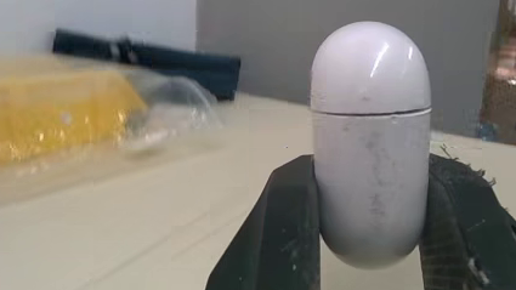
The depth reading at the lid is 3.0 inches.
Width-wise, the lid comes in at 0.8 inches.
